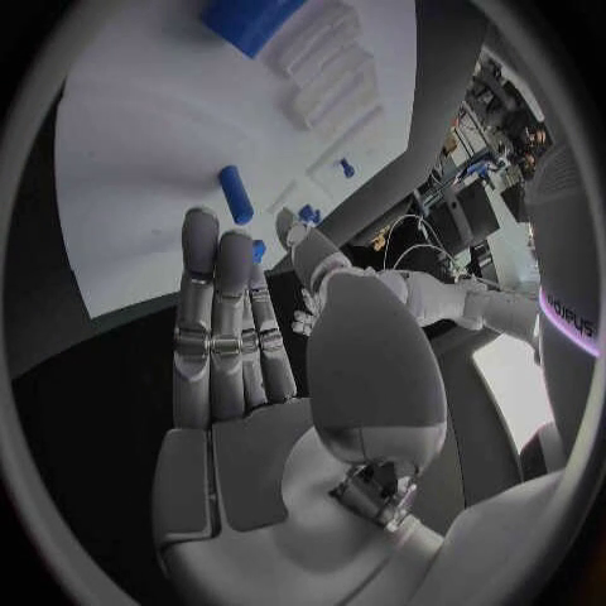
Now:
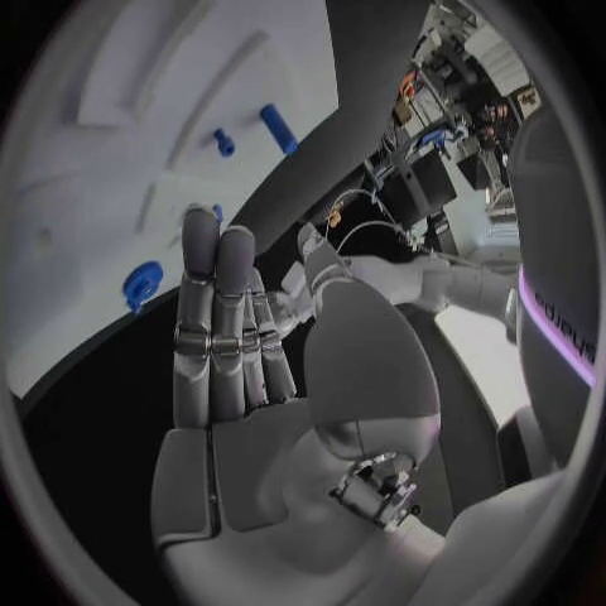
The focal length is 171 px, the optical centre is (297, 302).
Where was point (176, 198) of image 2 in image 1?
[297, 197]
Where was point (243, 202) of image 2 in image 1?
[328, 213]
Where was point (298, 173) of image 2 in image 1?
[367, 197]
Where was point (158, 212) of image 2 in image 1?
[284, 203]
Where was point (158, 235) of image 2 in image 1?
[274, 221]
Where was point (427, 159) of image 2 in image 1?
[471, 189]
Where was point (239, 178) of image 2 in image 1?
[334, 194]
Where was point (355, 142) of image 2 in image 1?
[411, 174]
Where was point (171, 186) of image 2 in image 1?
[300, 186]
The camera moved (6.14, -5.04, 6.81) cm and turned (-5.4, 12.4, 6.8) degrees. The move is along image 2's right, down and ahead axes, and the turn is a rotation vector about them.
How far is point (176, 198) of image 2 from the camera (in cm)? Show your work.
In image 1: (297, 197)
Lens distortion: too large to triangulate
Depth ~ 13.4 cm
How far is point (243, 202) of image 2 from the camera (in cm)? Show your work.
In image 1: (328, 213)
Lens distortion: too large to triangulate
Depth ~ 25.2 cm
